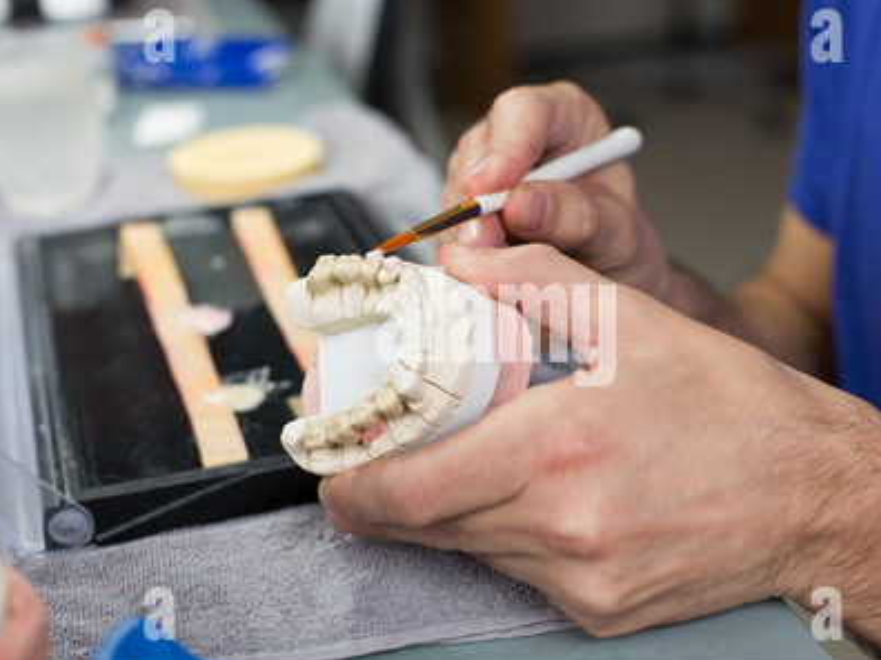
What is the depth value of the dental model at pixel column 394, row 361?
53.4cm

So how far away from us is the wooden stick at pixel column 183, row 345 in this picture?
68.1cm

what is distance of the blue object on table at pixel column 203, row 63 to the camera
112.5cm

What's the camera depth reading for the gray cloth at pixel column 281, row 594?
56.7cm

